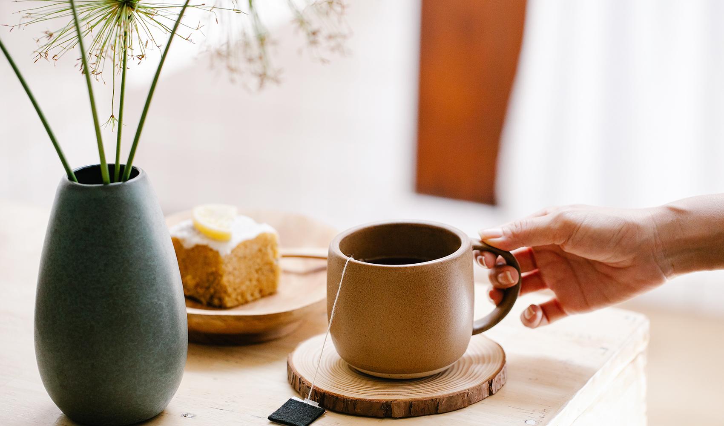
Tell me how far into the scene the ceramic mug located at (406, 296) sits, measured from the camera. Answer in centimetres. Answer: 64.8 centimetres
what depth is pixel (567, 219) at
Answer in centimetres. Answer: 72.8 centimetres
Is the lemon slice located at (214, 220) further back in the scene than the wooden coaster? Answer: yes
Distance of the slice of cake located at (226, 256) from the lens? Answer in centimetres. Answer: 82.4 centimetres
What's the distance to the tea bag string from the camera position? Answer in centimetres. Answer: 69.5 centimetres
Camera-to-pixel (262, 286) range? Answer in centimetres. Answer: 83.4 centimetres
